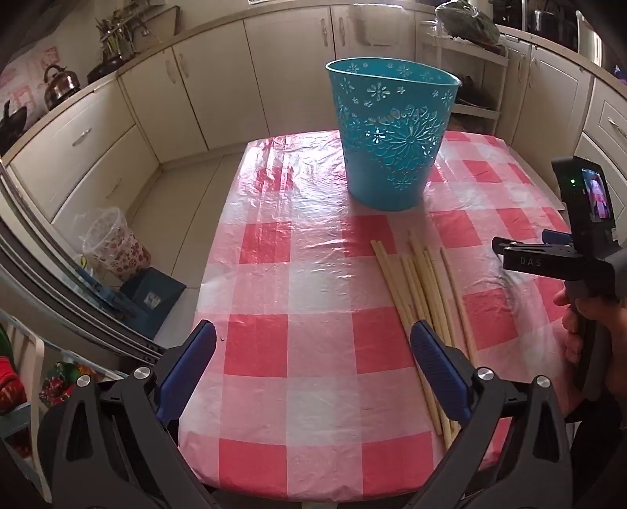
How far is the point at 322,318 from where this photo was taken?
0.173m

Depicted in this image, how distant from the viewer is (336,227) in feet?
0.715

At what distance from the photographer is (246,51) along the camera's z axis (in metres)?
0.716

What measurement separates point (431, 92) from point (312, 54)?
95.1cm

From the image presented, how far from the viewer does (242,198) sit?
247 mm

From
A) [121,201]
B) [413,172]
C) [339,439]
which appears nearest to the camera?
[339,439]

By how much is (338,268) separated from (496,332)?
0.145 meters

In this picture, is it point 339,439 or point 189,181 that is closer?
point 339,439

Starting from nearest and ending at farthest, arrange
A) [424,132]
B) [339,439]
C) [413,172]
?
[339,439] → [424,132] → [413,172]

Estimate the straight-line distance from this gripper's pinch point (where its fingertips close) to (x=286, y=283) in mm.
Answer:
66

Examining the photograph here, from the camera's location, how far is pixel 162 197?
3.343ft

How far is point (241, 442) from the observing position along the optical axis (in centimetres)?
12.4

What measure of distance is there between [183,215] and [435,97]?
3.310 feet

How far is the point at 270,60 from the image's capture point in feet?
2.511

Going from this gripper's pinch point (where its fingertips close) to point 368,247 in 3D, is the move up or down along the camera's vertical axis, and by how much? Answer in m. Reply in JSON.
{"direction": "up", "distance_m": 0.040}

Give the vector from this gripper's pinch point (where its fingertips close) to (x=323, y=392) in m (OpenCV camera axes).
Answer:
(0.008, 0.058, 0.012)

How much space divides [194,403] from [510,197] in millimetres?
381

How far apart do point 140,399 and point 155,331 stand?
0.736m

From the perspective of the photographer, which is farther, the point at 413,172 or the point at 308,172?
the point at 308,172

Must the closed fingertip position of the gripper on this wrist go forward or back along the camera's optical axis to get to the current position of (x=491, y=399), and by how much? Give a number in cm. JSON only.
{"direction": "back", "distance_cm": 8.1}

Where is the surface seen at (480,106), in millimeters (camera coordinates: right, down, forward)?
(673, -591, 647)

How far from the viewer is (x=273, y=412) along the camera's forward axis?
0.137m

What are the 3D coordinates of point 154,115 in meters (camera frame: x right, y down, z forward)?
(-0.825, -0.729, 0.907)

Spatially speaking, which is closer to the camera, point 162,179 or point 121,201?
point 121,201

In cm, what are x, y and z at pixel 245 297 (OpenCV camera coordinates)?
(-5.4, 3.5, 18.8)

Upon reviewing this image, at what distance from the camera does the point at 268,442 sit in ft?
0.408

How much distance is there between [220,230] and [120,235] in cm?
67.3
